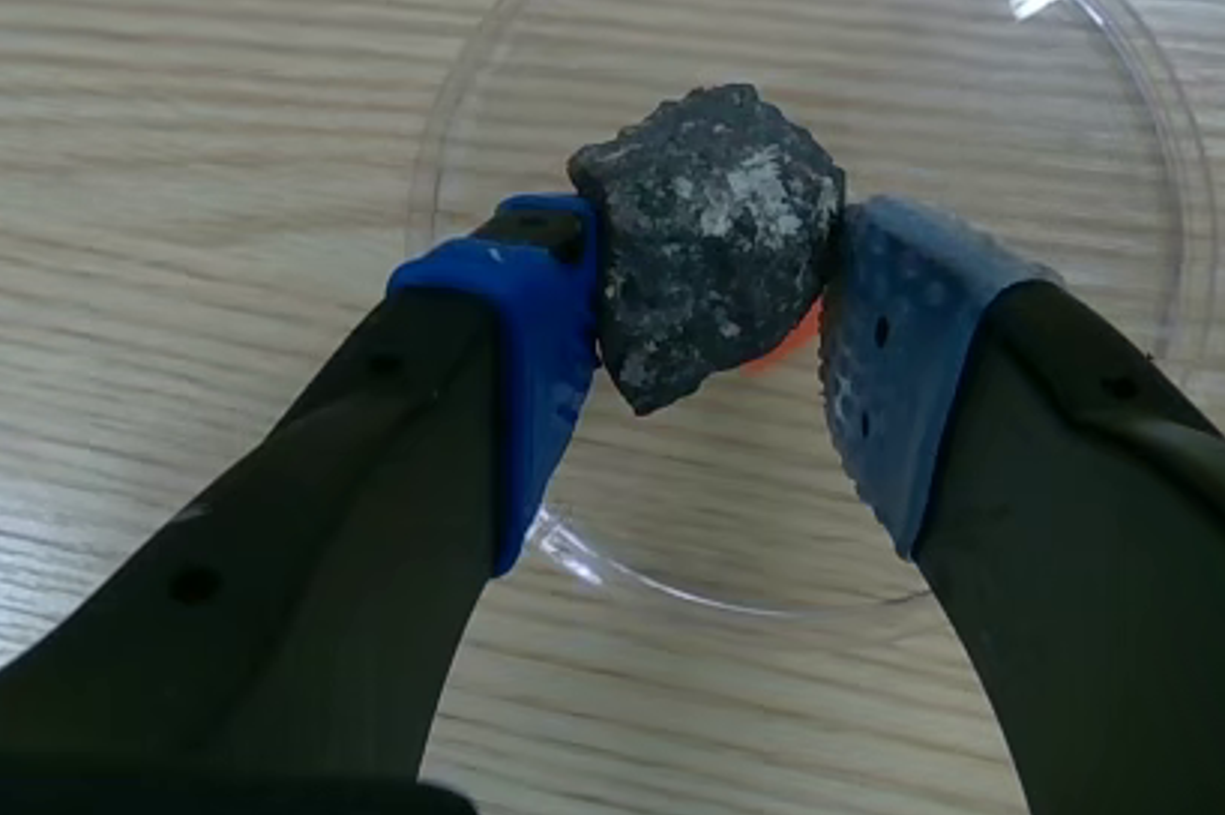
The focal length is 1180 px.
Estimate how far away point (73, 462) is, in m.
0.156
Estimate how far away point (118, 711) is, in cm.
6.6
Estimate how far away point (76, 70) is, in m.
0.153
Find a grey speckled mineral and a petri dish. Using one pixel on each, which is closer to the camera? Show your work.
Grey speckled mineral: at (714, 193), depth ≈ 11.9 cm
Petri dish: at (953, 52), depth ≈ 14.1 cm
Depths: 11.9 < 14.1
Closer: grey speckled mineral
